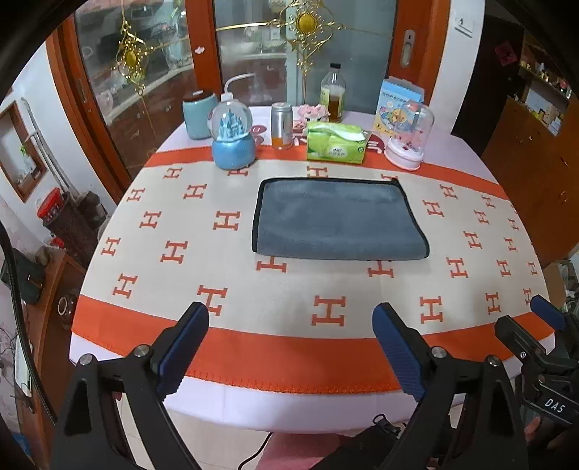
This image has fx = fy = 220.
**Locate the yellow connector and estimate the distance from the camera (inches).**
The camera can't see the yellow connector from here.

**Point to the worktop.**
[253, 358]

